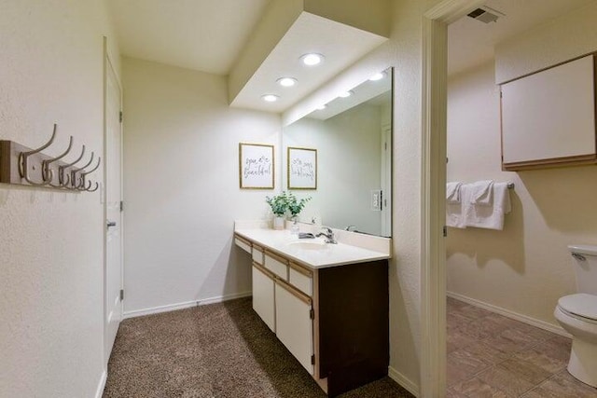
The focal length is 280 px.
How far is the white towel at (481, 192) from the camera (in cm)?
277.0
